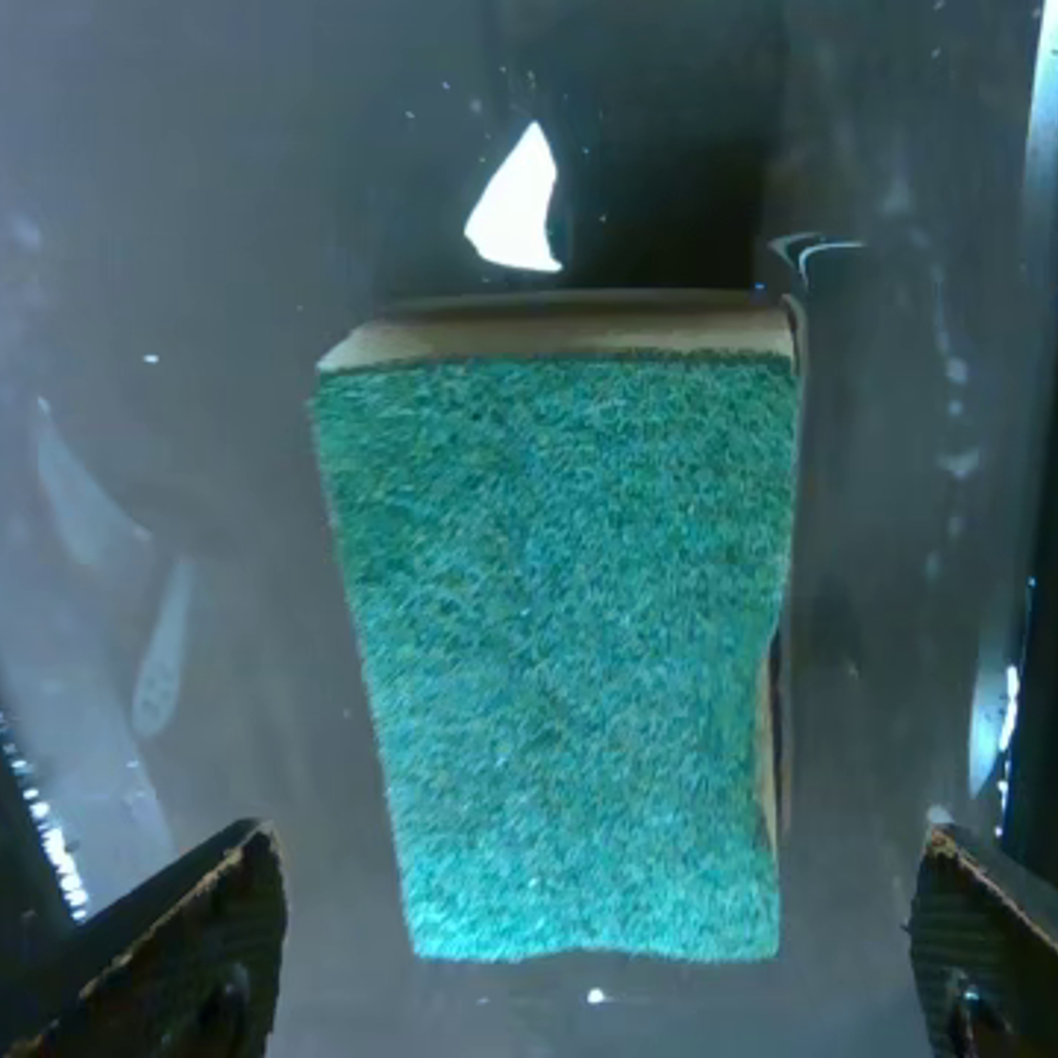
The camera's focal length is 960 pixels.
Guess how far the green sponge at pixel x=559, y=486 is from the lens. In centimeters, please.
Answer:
Around 11.1 centimeters
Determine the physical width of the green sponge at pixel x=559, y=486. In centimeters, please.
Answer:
Around 5.0 centimeters
